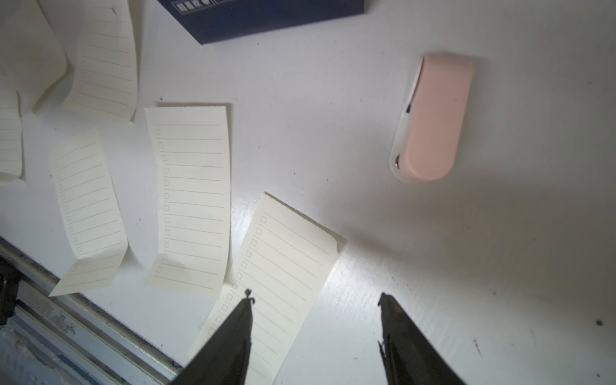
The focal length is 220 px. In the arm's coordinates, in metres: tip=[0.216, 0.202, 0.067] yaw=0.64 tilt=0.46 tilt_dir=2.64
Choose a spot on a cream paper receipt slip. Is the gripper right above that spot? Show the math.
Cream paper receipt slip: pixel (285, 260)
Spot straight below the gripper: (332, 258)
Error right in the picture ≈ -0.037 m
Error up in the picture ≈ -0.004 m
Picture right, in the arm's axes = (cos(yaw), sin(yaw)) = (cos(0.64), sin(0.64)) = (0.802, 0.597)
Picture up, in the arm's axes = (-sin(yaw), cos(yaw)) = (-0.597, 0.802)
Move = error right * picture right + error up * picture up = -0.037 * (0.802, 0.597) + (-0.004) * (-0.597, 0.802) = (-0.027, -0.025) m
Goal = tip + move = (0.216, 0.202) + (-0.027, -0.025) = (0.189, 0.177) m
Distance to move = sqrt((-0.027)^2 + (-0.025)^2) = 0.037 m
Lined up (within 0.02 m)? 0.037 >= 0.02, so no
